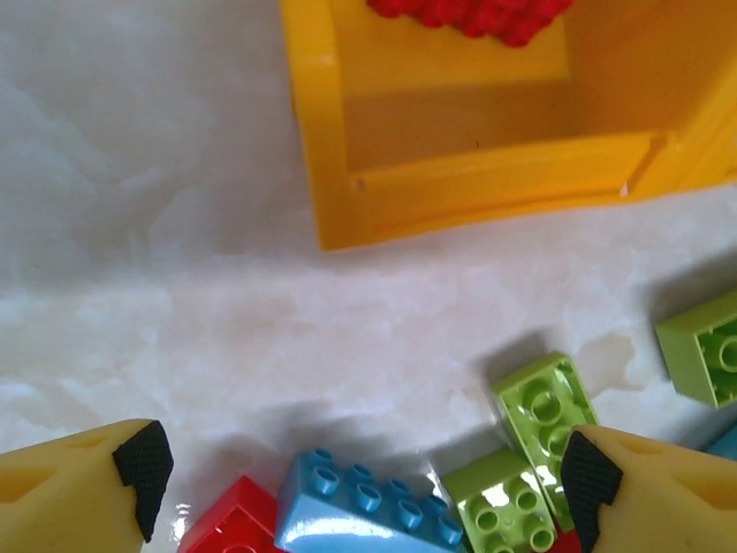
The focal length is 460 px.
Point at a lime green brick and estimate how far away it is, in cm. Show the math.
Position in the image: (495, 492)
Edge pixels: (465, 527), (540, 492)
Apparent size = sqrt((540 - 465)**2 + (527 - 492)**2) = 83 px
Physical size ~ 3.0 cm
Distance from the camera = focal length * physical size / apparent size = 460 * 3.0 / 83 = 16.6 cm
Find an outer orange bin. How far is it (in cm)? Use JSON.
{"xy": [435, 129], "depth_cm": 17.1}
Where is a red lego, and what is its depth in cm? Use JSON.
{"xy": [238, 523], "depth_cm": 15.2}
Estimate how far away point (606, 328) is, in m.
0.19
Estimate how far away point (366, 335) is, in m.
0.17
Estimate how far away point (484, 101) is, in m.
0.17
